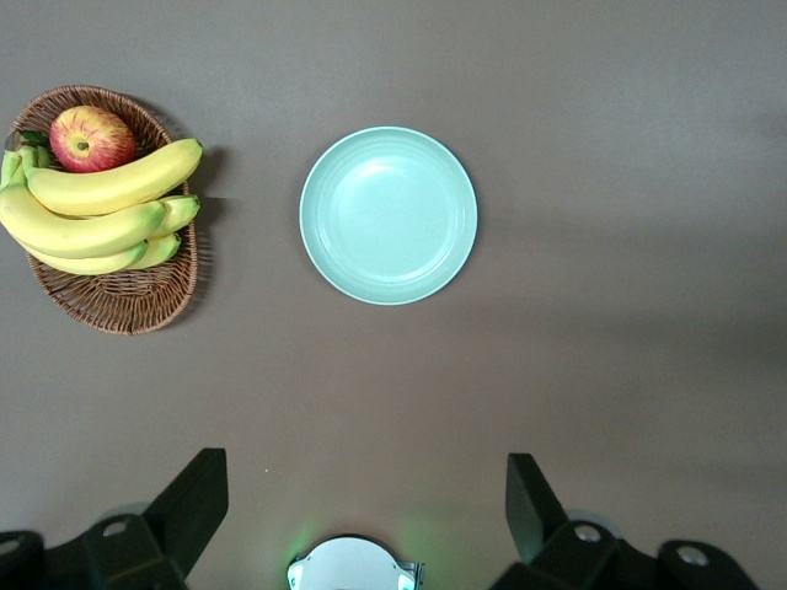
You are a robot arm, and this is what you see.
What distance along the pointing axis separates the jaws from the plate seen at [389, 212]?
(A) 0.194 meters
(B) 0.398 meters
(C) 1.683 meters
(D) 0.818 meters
(B)
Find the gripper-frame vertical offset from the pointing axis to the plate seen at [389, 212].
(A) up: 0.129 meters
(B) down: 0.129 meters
(A)
